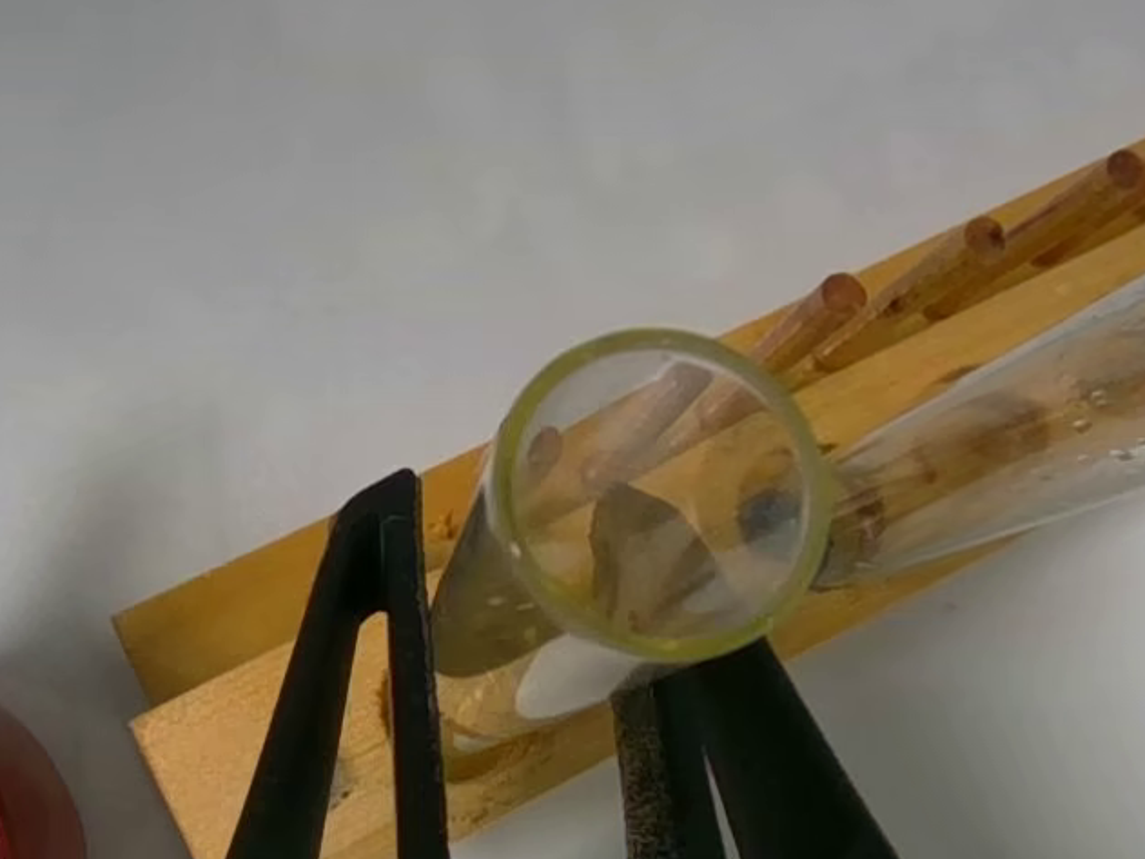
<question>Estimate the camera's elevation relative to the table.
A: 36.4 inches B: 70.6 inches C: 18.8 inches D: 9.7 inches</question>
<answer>D</answer>
